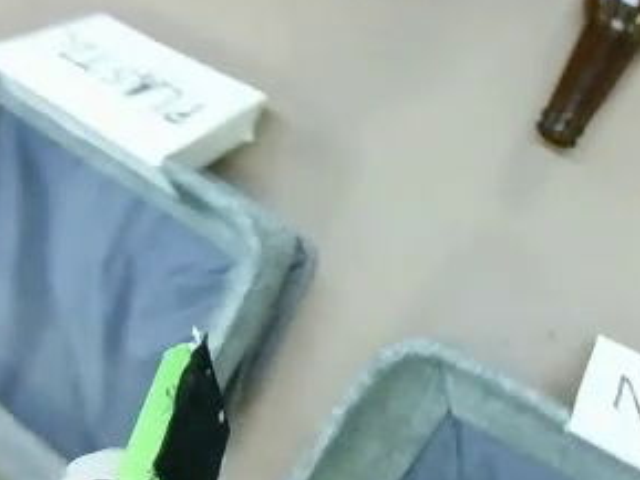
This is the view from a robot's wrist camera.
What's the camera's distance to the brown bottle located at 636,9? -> 40.6 centimeters.
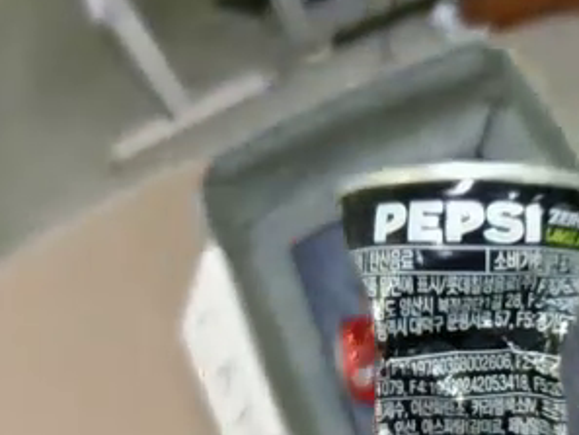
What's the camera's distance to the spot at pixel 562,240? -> 12.6 centimeters.
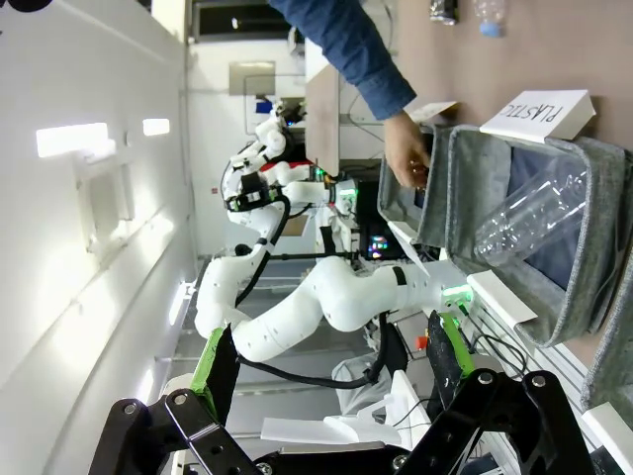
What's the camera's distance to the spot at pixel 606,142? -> 30.5 centimeters.
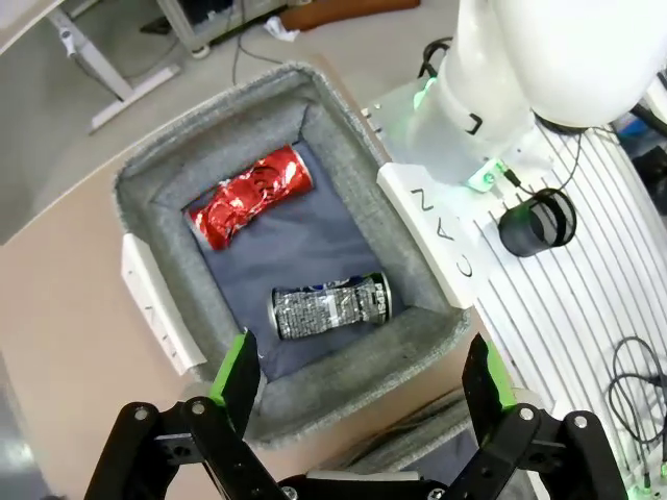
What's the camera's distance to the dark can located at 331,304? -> 34.1 centimeters.
